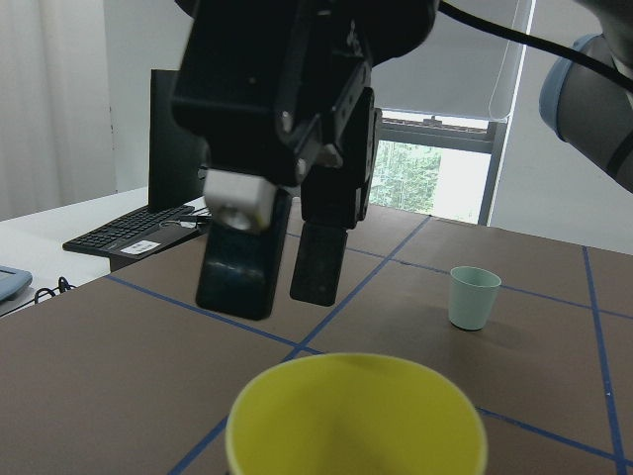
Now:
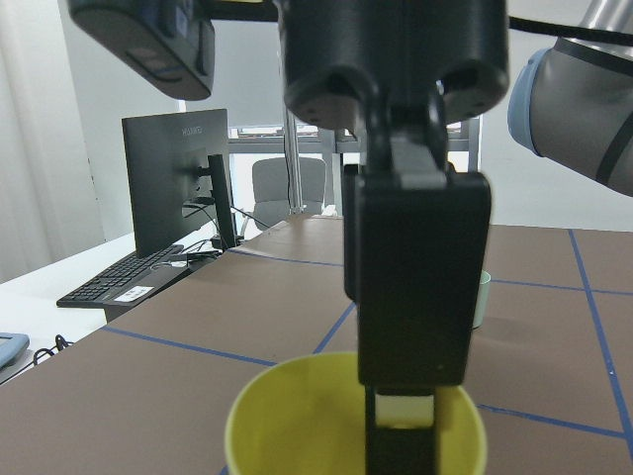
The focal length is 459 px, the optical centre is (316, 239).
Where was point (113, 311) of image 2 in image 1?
[118, 261]
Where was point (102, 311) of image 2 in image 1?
[107, 260]
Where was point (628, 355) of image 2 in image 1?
[627, 379]
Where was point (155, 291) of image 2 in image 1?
[162, 248]
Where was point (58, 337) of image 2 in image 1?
[62, 280]
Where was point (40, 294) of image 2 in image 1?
[47, 234]
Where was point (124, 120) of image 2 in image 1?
[153, 71]
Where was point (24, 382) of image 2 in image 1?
[22, 318]
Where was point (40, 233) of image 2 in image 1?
[53, 175]
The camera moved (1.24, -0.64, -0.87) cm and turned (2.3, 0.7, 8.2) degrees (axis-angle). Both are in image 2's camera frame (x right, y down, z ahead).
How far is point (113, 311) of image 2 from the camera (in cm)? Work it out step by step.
Same point in image 1: (118, 261)
Lens distortion: small
Without the rotation = (118, 261) rotated by (-2.3, -0.7, -8.2) degrees = (117, 308)
Parallax in x = 117 - 113 = 4 px, too small to triangulate
Depth by eye: about 99.0 cm
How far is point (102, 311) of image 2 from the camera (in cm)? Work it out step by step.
Same point in image 1: (107, 260)
Lens distortion: small
Without the rotation = (107, 260) rotated by (-2.3, -0.7, -8.2) degrees = (106, 309)
Parallax in x = 106 - 102 = 4 px, too small to triangulate
Depth by eye: about 108.6 cm
